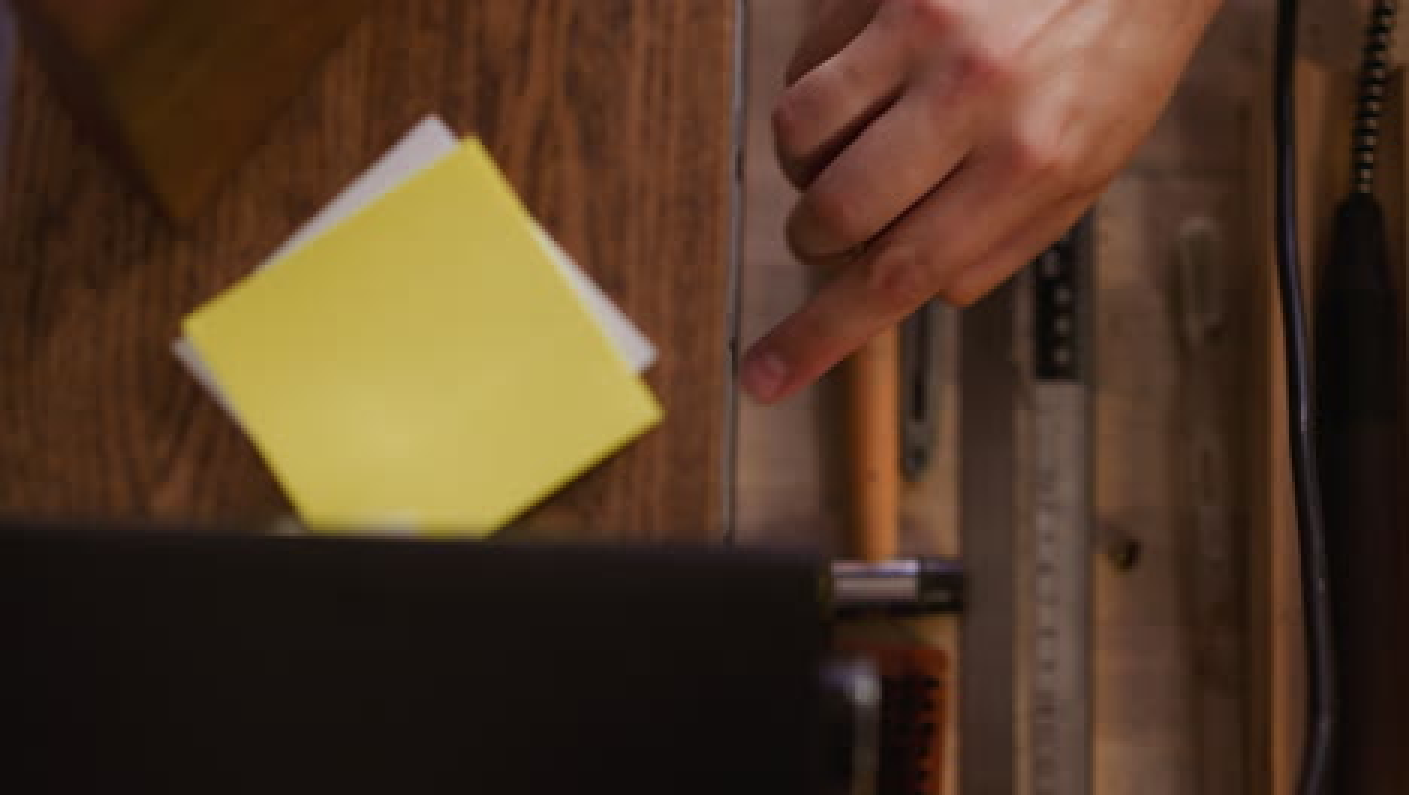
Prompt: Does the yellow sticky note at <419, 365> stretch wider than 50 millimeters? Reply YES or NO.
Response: YES

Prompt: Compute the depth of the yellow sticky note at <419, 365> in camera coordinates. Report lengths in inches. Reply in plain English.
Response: The yellow sticky note at <419, 365> sits 12.3 inches from the camera.

